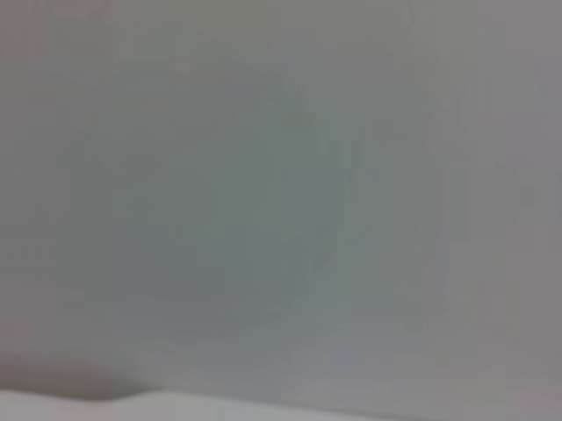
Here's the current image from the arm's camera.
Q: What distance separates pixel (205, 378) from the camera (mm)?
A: 401 millimeters
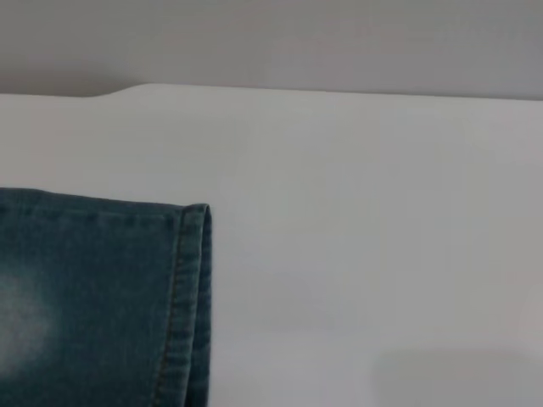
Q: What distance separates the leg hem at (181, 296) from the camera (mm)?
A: 332 millimeters
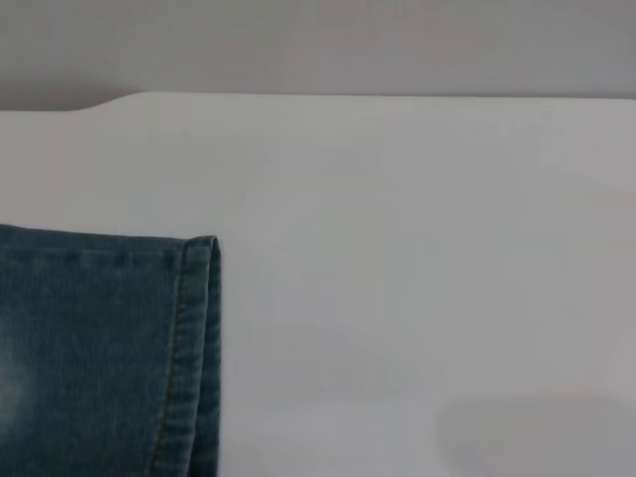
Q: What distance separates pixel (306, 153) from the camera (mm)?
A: 413 millimeters
